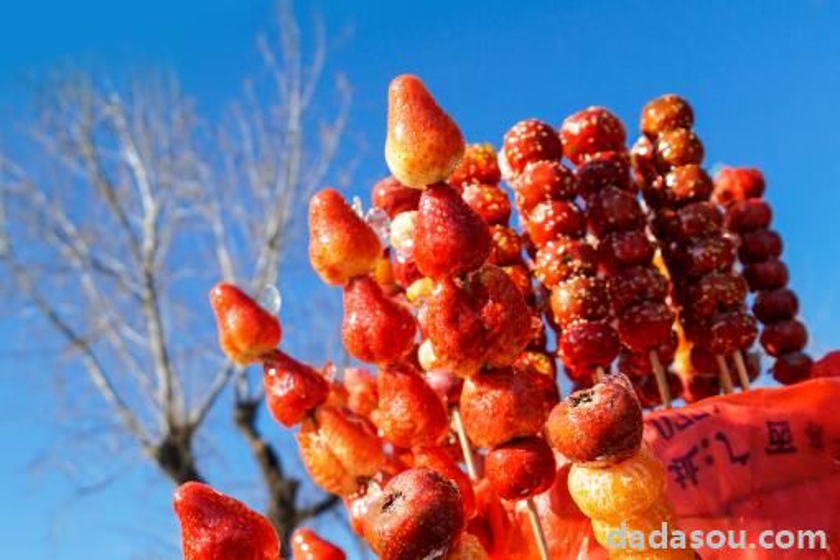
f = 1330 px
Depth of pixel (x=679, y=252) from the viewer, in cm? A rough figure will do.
70
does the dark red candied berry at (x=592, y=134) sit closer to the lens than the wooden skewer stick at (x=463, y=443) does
no
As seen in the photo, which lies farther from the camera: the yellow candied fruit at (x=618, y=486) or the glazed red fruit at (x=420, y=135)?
glazed red fruit
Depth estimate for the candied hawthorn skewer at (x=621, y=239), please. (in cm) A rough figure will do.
66
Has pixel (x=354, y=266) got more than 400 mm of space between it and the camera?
yes
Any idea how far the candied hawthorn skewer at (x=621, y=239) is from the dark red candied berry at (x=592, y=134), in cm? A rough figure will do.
7
